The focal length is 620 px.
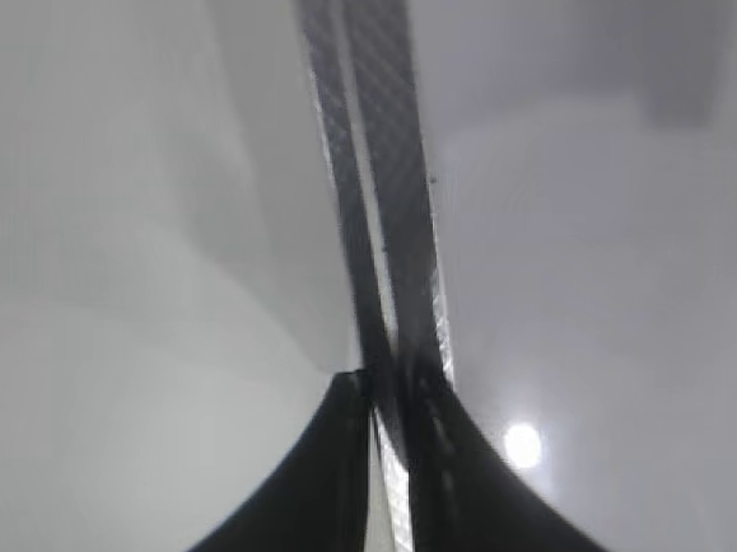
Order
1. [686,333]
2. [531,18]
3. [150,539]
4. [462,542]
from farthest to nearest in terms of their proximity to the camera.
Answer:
[150,539], [686,333], [531,18], [462,542]

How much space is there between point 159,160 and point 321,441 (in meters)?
0.064

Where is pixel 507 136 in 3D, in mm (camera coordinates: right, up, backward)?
(25, 25, -110)

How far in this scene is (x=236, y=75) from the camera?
0.376ft

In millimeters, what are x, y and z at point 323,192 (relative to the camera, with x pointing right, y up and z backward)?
(-9, 16, -119)

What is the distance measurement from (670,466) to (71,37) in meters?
0.148

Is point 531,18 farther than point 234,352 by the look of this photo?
No

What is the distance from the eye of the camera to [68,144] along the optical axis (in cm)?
12.0

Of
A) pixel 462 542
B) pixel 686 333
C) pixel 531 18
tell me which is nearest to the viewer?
pixel 462 542

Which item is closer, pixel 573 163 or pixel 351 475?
pixel 351 475

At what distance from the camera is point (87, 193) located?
0.406 feet

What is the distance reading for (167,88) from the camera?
0.115 metres

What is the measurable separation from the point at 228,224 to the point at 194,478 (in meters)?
0.065

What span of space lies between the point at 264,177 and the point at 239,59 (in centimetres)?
2.2

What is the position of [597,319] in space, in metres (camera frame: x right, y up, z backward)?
(0.045, -0.009, -0.124)

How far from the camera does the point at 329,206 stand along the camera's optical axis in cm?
12.1

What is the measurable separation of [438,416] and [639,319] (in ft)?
0.170

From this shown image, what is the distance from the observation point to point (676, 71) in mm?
104

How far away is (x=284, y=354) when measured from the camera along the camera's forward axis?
0.454ft

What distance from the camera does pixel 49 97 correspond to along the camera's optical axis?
116 millimetres

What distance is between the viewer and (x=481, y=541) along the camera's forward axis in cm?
6.8

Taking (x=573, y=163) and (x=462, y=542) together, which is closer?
(x=462, y=542)

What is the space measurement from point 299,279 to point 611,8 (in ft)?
0.249
